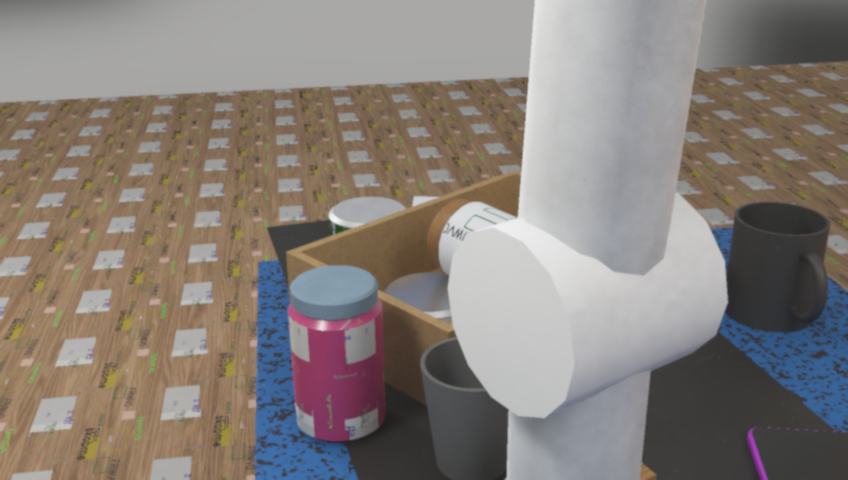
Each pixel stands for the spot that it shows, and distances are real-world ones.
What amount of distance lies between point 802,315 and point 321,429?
0.423 meters

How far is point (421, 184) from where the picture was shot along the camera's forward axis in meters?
3.871

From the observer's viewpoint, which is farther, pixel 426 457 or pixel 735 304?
pixel 735 304

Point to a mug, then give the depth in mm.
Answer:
[777, 267], 815 mm

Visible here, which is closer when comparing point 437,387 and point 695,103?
point 437,387

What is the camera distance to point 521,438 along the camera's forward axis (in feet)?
1.661

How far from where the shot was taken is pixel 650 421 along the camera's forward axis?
0.716 m

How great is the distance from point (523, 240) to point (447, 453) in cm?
25.4

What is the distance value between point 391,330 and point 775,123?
14.010ft

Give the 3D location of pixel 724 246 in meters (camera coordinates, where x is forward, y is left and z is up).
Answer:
(1.009, -0.320, -0.007)

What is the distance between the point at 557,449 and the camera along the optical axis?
1.608 feet

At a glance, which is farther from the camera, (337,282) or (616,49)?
(337,282)

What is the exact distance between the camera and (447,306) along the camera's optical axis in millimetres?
808

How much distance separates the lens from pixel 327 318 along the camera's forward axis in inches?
25.58

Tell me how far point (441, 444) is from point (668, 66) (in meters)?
0.335

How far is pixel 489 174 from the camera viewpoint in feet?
13.033

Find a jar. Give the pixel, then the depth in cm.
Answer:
(337, 353), 65.8 cm

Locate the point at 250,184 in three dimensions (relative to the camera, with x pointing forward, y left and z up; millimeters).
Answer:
(3892, 712, 228)

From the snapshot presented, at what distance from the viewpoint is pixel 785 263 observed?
0.811 metres
